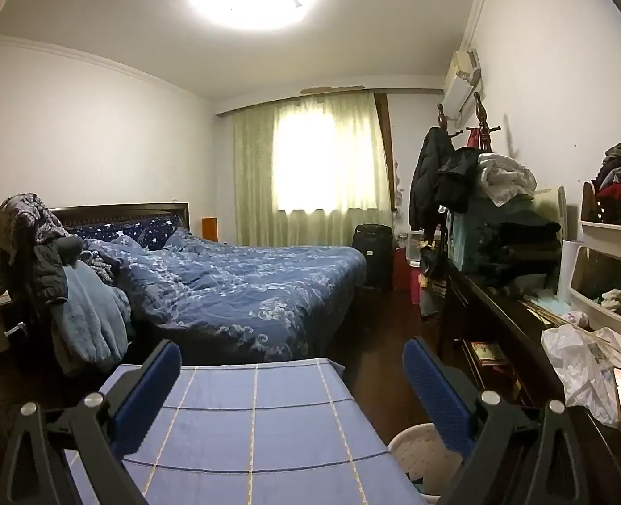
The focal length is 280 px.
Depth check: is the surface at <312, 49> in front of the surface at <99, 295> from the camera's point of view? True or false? false
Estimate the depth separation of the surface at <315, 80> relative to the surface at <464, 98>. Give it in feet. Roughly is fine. ~3 ft
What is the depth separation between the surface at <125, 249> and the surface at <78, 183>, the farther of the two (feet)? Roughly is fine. ~2 ft
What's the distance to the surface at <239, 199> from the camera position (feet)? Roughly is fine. ~12 ft
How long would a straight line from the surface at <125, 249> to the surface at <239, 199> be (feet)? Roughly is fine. ~9 ft
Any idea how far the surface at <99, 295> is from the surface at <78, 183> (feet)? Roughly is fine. ~6 ft
